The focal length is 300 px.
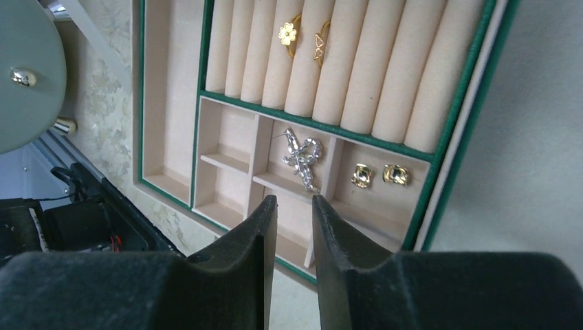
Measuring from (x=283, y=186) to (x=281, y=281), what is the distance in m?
0.124

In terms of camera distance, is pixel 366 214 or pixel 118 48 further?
pixel 118 48

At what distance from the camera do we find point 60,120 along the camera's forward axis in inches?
15.97

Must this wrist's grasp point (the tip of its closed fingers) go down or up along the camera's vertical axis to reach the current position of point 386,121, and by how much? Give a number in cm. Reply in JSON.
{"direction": "up", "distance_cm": 3.7}

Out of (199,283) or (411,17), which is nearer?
(199,283)

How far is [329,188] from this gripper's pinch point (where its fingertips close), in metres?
0.022

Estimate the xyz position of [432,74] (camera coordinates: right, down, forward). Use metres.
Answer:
(0.055, -0.039, 0.121)

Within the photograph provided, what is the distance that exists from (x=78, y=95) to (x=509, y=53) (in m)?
0.484

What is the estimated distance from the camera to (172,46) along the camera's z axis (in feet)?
0.731

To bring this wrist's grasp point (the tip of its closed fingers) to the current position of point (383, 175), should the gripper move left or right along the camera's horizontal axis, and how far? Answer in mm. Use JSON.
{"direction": "right", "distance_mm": 45}

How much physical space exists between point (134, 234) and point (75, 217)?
2.80 inches

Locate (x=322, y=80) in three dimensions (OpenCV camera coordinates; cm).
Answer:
(1.2, -4.4, 14.8)

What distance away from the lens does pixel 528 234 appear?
159 mm

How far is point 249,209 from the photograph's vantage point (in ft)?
0.647

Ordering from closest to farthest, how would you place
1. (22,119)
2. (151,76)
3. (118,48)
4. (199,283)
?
(199,283)
(151,76)
(118,48)
(22,119)

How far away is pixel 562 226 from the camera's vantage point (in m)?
0.151

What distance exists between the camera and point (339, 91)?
144 mm

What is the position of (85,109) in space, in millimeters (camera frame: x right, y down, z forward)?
(-287, -82, 401)

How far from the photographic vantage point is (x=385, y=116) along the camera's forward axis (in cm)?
13.4

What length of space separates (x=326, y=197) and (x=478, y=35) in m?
0.097

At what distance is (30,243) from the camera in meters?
0.305

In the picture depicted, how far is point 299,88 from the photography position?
15.4cm

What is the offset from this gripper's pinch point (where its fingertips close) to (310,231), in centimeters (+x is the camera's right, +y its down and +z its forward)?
(1.0, 2.3, 3.6)

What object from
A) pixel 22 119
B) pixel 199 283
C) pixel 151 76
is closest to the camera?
pixel 199 283

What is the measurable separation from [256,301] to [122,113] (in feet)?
1.149

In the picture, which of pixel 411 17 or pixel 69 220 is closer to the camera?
pixel 411 17

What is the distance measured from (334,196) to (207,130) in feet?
0.318
